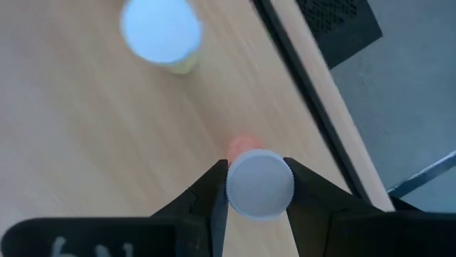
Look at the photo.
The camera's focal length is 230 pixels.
- In a top-to-bottom list of what's in the photo, would the white-capped medicine bottle at 259,183 be placed ahead of the white cap at 159,30?
= no
- Consider two statements: the white cap at 159,30 is to the right of the white-capped medicine bottle at 259,183, and the white cap at 159,30 is to the left of the white-capped medicine bottle at 259,183. Which statement holds, the second claim or the first claim?
= the second claim
- Suppose each object is pasted where the other one was. Is the white cap at 159,30 now to the right or left of the white-capped medicine bottle at 259,183?
= right
- Reading the photo row by row from the bottom, which of the white-capped medicine bottle at 259,183 or the white cap at 159,30 would you reach first?
= the white-capped medicine bottle
